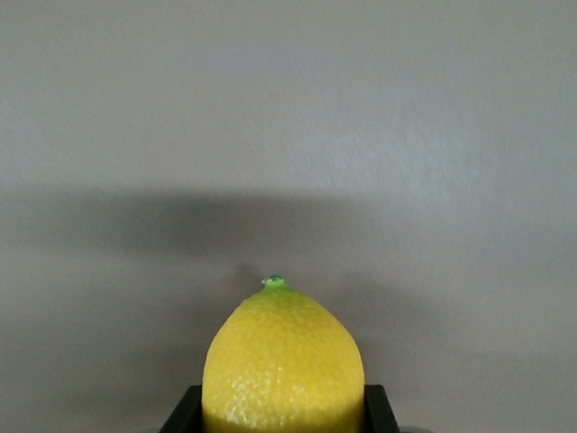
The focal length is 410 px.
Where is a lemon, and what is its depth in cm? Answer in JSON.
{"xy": [284, 380], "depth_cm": 12.5}
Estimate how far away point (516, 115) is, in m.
0.19
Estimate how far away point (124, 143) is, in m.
0.20
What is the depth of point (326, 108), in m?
0.19
